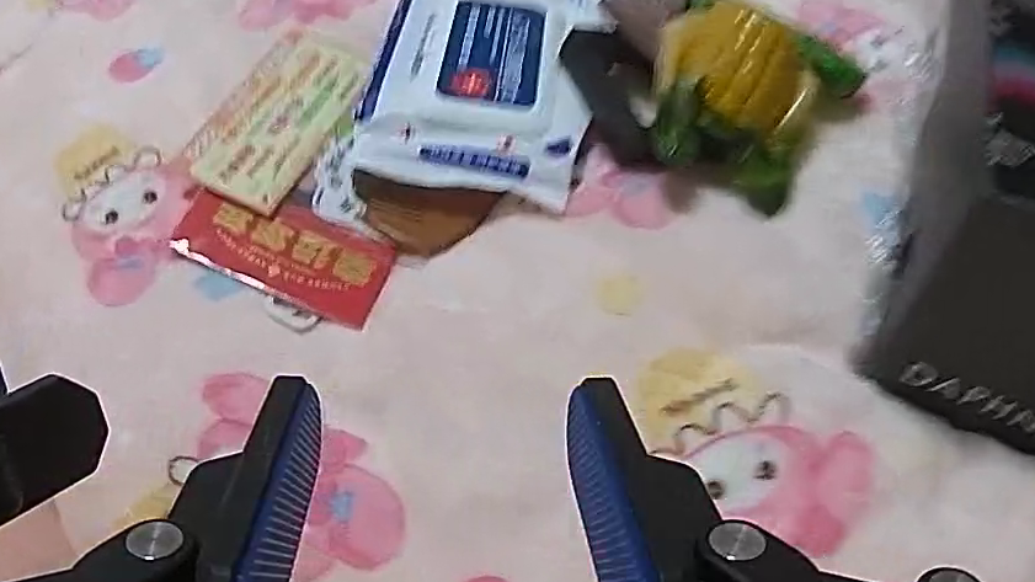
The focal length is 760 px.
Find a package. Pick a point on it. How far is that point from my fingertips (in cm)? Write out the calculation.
Where the fingertips would meet: pixel (444, 409), depth ≈ 12.9 cm
Package: pixel (473, 99), depth ≈ 33.0 cm
Forward = object depth − fingertip depth = 33.0 − 12.9 = 20.1 cm
Right of the fingertips ≈ 1.4 cm
Down from the fingertips ≈ -8.1 cm
Total distance = √(forward² + right² + down²) = √(20.1² + 1.4² + (-8.1)²) = 21.7 cm
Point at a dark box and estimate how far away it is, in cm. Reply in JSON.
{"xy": [1034, 332], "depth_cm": 17.9}
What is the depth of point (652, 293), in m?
0.27
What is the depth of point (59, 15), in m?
0.43
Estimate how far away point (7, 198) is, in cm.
32.9
